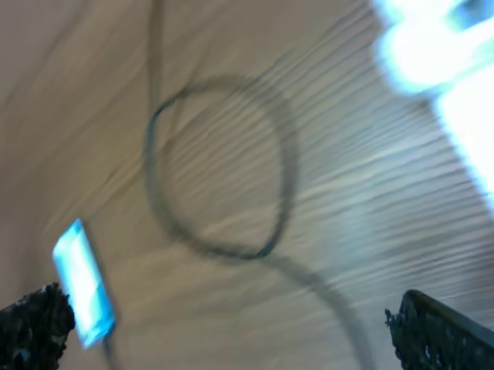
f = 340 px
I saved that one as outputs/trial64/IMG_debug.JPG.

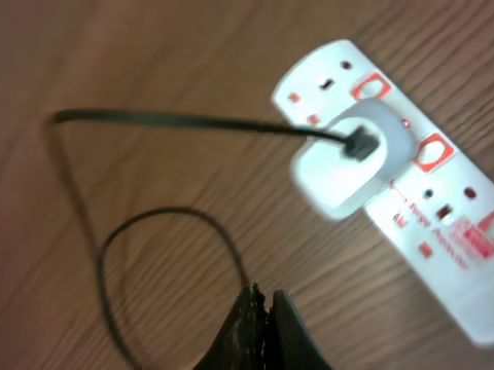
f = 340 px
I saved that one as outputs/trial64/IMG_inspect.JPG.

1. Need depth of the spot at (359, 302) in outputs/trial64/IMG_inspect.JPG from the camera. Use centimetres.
23.5 cm.
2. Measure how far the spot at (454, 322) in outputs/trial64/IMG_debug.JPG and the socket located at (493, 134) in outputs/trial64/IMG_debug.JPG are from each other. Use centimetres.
18.0 cm.
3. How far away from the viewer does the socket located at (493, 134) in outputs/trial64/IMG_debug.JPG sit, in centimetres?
20.8 cm.
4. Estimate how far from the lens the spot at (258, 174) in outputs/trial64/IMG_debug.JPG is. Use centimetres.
32.4 cm.
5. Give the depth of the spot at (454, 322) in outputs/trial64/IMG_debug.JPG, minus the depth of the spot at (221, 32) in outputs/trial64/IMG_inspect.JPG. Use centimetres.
-22.1 cm.
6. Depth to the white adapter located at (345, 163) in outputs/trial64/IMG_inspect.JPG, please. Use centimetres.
18.2 cm.
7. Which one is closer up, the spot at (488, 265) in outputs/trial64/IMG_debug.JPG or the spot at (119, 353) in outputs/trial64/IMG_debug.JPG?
The spot at (488, 265) in outputs/trial64/IMG_debug.JPG.
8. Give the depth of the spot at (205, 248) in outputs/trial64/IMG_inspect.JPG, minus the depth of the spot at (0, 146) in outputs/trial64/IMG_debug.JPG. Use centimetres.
-32.7 cm.
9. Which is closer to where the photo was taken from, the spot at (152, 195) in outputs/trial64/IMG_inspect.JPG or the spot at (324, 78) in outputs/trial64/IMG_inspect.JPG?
The spot at (324, 78) in outputs/trial64/IMG_inspect.JPG.
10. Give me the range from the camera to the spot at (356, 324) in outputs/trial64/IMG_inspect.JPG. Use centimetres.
23.6 cm.
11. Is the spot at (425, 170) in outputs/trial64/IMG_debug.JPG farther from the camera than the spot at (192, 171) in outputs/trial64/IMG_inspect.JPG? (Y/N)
N.
